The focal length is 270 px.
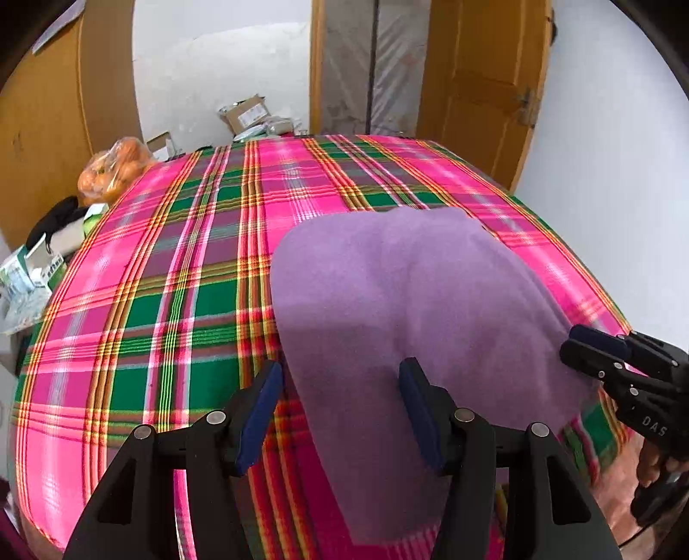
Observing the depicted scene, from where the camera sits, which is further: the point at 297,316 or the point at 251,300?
the point at 251,300

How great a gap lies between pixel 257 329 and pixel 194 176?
38.5cm

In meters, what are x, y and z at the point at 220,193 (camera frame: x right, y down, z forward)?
(-0.178, -0.149, 0.335)

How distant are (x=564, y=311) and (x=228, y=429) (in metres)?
0.305

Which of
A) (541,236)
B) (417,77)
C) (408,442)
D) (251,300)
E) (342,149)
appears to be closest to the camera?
(408,442)

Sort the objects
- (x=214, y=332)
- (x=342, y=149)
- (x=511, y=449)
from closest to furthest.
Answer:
(x=511, y=449)
(x=214, y=332)
(x=342, y=149)

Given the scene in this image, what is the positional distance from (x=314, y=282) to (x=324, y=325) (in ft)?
0.112

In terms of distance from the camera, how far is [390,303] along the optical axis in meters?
0.158

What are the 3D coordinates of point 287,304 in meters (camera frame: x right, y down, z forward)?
(-0.035, 0.005, 0.166)

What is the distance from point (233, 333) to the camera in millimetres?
183

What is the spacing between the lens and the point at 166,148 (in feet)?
3.216

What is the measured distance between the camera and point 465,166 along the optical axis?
48.1 centimetres

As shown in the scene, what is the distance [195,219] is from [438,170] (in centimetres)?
41.9

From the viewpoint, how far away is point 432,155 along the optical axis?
0.507m

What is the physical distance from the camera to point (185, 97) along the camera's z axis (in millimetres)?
903

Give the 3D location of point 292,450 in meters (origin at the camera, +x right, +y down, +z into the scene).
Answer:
(-0.029, 0.087, 0.130)

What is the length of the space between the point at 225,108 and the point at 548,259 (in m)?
1.482

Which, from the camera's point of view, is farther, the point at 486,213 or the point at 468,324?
the point at 486,213

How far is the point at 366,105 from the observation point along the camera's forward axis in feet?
4.807

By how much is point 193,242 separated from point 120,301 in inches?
4.12

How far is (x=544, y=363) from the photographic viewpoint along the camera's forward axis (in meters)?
0.139

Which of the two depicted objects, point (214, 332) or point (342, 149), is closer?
point (214, 332)

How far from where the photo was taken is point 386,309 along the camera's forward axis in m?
0.155
